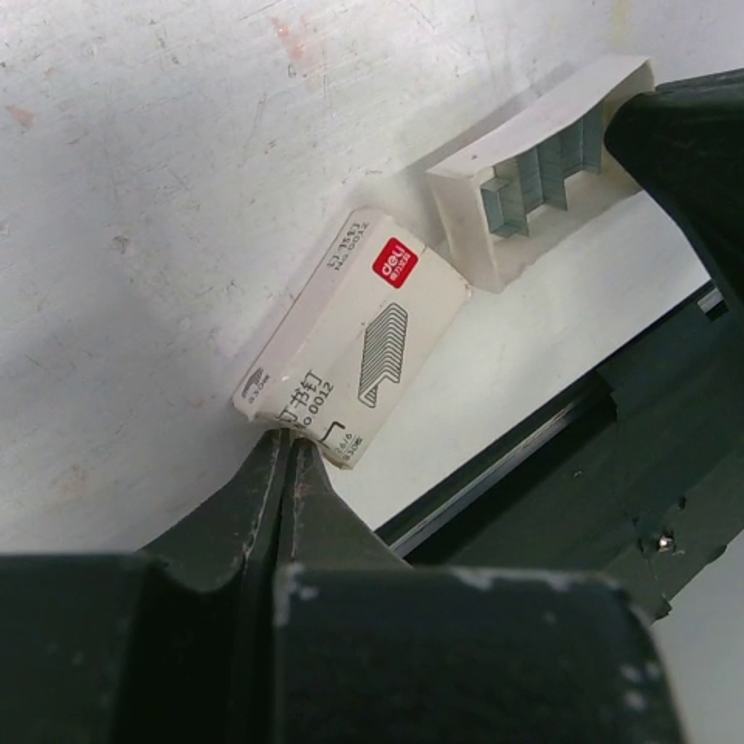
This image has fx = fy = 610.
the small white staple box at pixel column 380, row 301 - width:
3.2 cm
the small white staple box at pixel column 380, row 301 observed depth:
13.2 cm
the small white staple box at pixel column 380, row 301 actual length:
4.9 cm
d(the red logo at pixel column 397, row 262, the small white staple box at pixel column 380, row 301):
0.9 cm
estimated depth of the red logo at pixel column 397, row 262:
13.1 cm
